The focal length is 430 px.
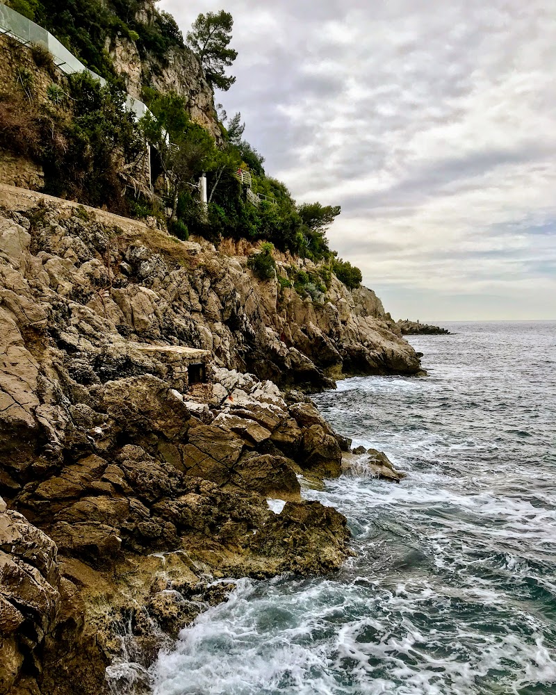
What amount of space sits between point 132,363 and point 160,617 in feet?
29.1

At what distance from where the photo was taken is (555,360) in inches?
2450

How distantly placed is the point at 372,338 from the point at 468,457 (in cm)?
2925

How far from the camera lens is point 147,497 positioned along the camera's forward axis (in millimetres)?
10875

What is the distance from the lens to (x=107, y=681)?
6957 millimetres

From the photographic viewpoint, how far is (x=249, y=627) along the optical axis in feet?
28.5

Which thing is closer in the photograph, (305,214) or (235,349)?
(235,349)

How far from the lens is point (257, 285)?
39.8m

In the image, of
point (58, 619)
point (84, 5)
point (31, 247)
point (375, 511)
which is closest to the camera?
point (58, 619)

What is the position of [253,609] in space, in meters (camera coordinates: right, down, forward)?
(-0.53, 5.62, 9.14)

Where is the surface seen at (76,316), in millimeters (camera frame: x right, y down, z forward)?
(-7255, -1111, 15305)

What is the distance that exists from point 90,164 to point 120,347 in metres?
17.7

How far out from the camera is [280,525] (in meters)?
11.3

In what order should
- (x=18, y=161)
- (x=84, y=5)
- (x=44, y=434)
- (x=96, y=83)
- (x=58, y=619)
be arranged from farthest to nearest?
(x=84, y=5), (x=96, y=83), (x=18, y=161), (x=44, y=434), (x=58, y=619)

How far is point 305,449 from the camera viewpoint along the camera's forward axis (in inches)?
669

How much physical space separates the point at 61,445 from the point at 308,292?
37.4 metres

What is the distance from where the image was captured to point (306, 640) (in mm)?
8539

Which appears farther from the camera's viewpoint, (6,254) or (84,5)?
(84,5)

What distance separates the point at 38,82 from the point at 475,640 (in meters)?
33.2

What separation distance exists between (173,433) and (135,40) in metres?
55.0

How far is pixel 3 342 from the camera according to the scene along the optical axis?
10.8m

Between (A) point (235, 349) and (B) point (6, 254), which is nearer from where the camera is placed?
(B) point (6, 254)

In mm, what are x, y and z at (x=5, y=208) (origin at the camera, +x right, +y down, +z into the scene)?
(-12529, -6400, 19562)
